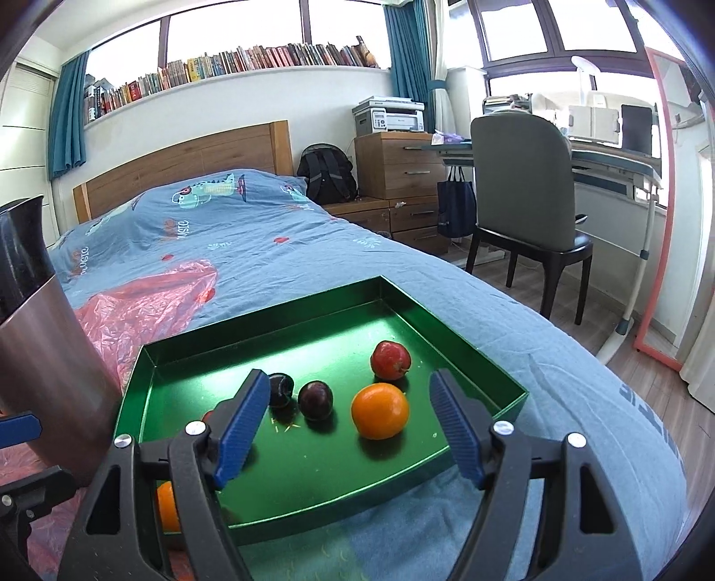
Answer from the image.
- Does the chair near column 523, row 188 lie farther from the camera than the tray near column 313, row 313?
- yes
- Does point column 315, row 416 lie farther from the camera than point column 459, row 438?
- yes
- Does point column 285, row 505 lie farther from the camera than point column 361, row 164?
- no
